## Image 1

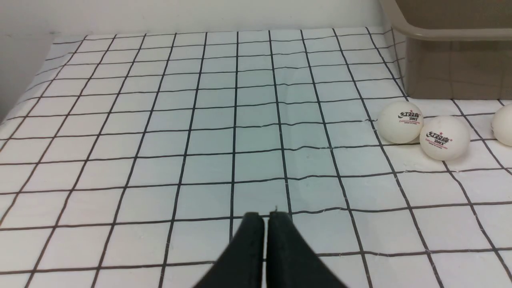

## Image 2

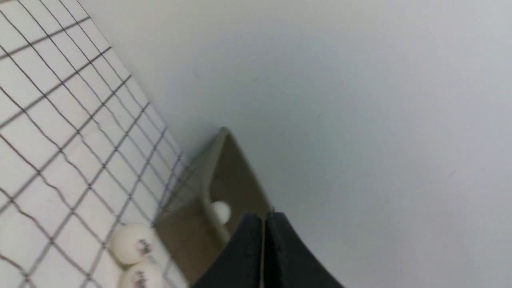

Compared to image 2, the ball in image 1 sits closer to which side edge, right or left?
Right.
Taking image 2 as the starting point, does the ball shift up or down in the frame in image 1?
Up.
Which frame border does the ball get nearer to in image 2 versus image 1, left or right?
Left.
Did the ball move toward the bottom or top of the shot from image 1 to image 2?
Bottom.
